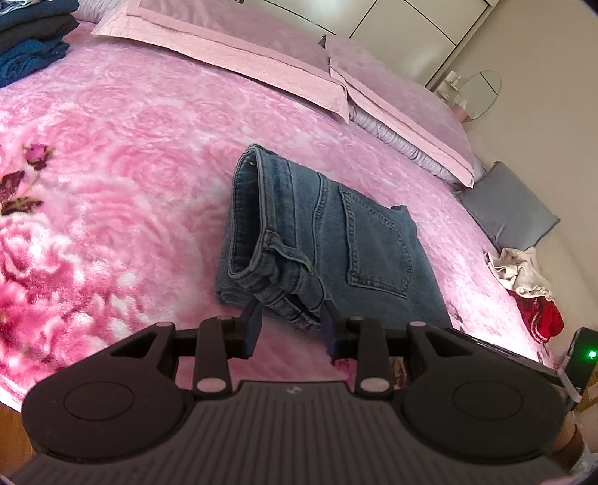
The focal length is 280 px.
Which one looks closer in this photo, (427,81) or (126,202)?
(126,202)

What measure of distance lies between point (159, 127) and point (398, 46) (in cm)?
234.4

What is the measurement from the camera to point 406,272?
33.8cm

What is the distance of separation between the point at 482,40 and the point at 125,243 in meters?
2.809

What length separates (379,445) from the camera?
0.134 ft

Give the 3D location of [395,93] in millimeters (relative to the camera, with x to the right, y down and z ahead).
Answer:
(344, -492, 808)

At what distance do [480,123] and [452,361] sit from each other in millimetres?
2124

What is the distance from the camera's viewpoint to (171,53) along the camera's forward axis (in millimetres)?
562

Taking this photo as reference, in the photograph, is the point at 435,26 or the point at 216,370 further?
the point at 435,26

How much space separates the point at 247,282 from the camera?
0.657ft

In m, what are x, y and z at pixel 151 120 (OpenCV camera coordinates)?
(-0.209, -0.175, 0.347)

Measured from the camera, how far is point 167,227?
243mm

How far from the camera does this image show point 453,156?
0.928 m

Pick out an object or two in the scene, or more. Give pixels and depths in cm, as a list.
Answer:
- pink blanket (112, 179): 24.0 cm
- folded jeans (321, 243): 26.4 cm

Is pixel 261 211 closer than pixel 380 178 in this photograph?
Yes

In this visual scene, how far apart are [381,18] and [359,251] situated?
2.329m

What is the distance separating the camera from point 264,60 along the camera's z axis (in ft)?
2.005

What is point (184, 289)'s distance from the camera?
212 millimetres
